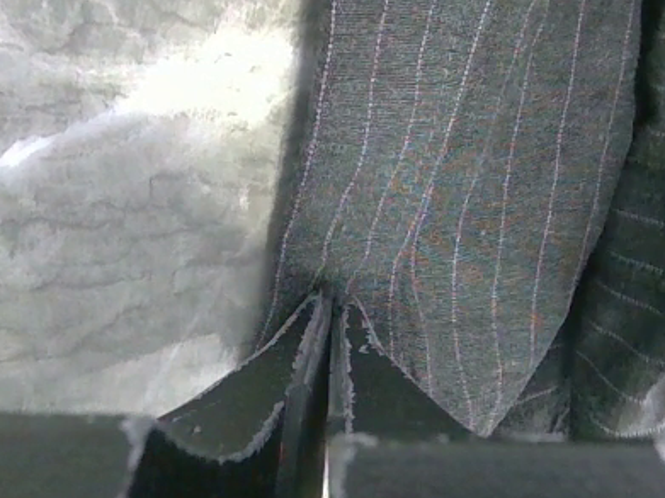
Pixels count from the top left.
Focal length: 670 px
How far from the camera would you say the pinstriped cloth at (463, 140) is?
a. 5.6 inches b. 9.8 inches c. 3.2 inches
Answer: a
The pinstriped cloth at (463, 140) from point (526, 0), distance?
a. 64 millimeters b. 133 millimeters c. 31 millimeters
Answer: c
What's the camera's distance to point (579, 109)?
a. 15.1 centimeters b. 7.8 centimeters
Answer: a
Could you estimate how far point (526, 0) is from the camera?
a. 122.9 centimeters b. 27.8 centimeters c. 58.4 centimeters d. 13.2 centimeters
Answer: d
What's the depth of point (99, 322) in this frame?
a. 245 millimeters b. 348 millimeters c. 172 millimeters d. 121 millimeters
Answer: d
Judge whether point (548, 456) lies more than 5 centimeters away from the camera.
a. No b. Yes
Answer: a
